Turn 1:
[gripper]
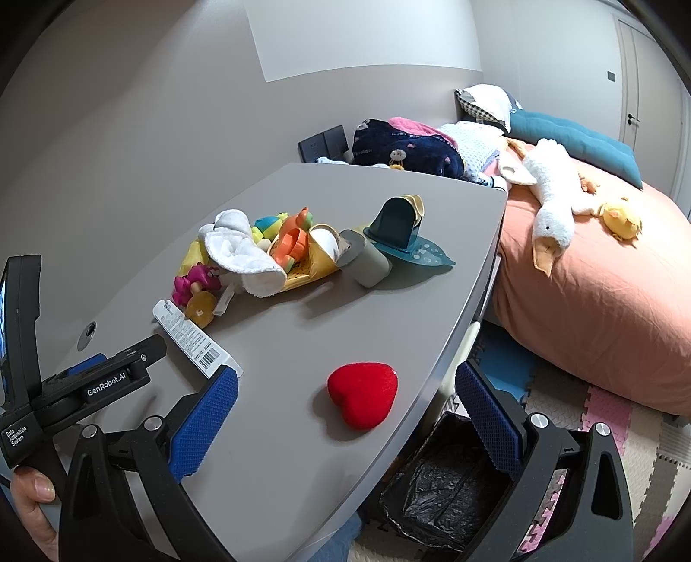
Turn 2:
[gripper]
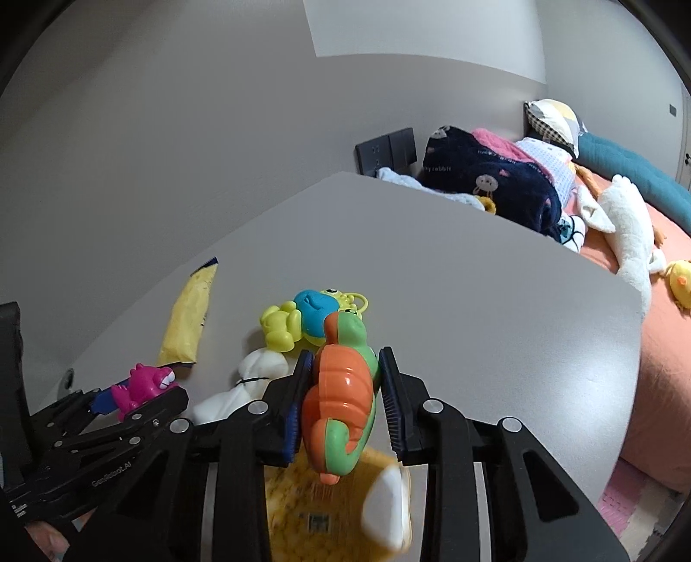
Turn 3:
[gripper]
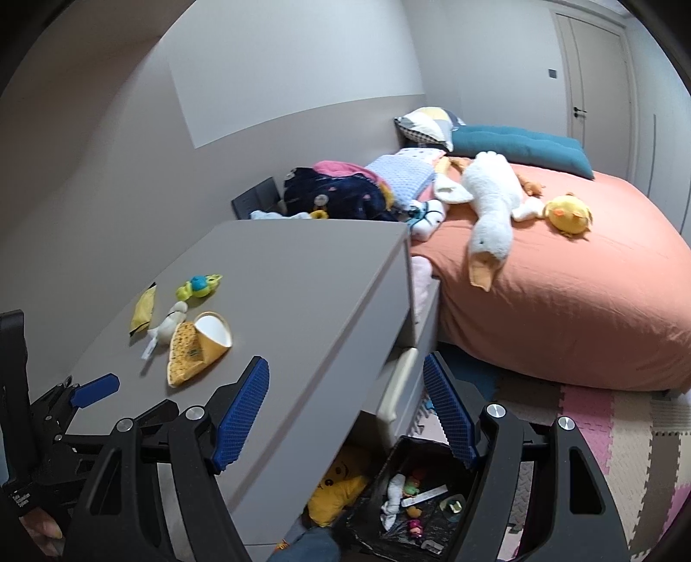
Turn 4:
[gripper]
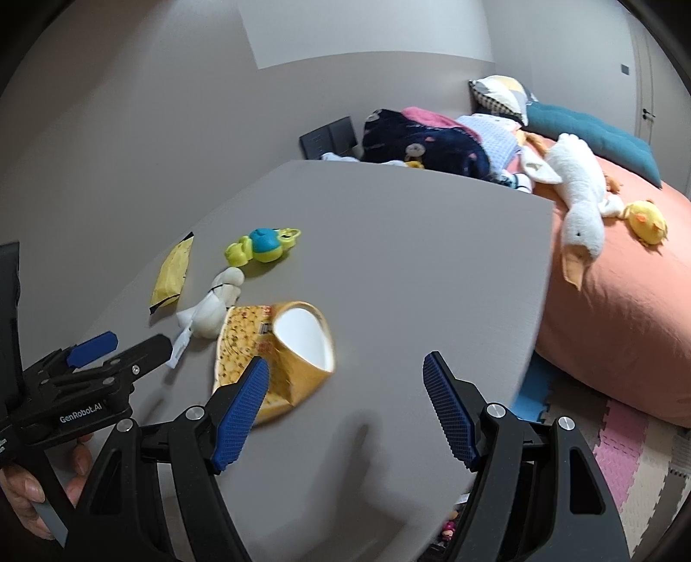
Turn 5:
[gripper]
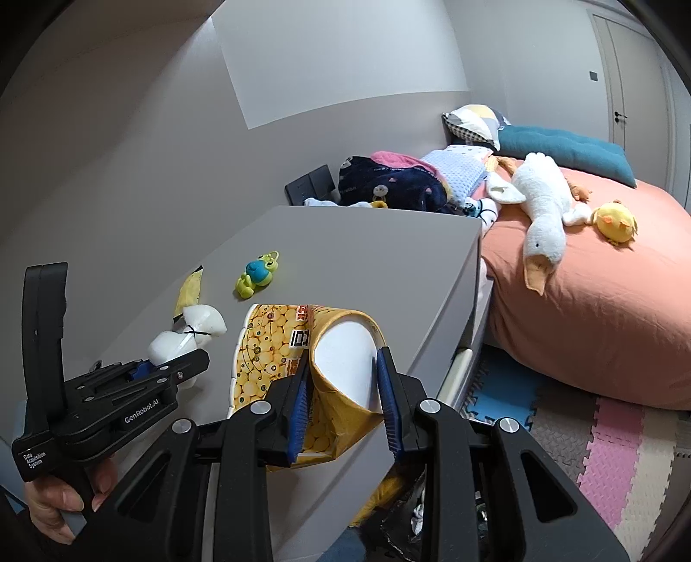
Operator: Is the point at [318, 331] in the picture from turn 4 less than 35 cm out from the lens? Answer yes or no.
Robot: yes
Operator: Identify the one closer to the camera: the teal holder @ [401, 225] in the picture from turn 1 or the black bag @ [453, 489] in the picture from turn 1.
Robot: the teal holder
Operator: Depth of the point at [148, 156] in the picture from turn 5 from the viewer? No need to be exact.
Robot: 35 cm
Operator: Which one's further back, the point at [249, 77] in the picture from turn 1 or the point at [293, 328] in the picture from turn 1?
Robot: the point at [249, 77] in the picture from turn 1
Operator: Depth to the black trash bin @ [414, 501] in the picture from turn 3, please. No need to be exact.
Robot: 60 cm
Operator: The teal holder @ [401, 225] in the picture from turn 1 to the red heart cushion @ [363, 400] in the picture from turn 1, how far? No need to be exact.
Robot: 16 cm
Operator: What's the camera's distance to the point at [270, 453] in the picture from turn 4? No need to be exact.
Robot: 14 cm
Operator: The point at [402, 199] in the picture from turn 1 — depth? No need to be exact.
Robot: 23 cm
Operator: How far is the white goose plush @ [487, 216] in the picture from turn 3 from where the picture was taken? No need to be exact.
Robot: 75 cm
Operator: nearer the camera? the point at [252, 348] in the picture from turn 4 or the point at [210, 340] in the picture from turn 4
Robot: the point at [252, 348] in the picture from turn 4
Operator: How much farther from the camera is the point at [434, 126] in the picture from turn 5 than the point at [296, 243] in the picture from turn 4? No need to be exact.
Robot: 103 cm
